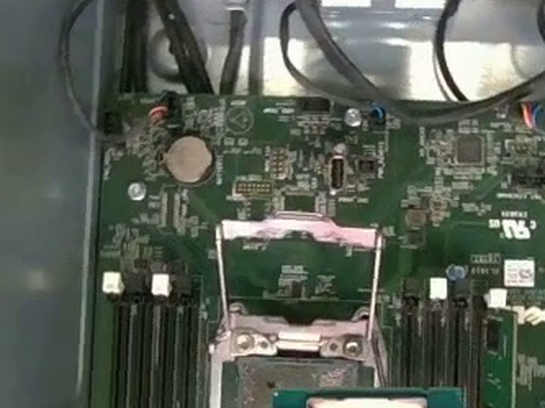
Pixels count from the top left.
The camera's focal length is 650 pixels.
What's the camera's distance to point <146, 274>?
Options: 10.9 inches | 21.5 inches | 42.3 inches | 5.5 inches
10.9 inches
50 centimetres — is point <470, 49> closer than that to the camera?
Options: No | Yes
Yes
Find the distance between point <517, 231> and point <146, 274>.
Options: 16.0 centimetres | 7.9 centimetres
16.0 centimetres
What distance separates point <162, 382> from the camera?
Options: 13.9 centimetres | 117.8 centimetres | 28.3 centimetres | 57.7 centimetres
28.3 centimetres
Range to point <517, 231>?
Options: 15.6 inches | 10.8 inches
10.8 inches
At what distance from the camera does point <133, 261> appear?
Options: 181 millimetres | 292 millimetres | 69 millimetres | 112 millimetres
292 millimetres
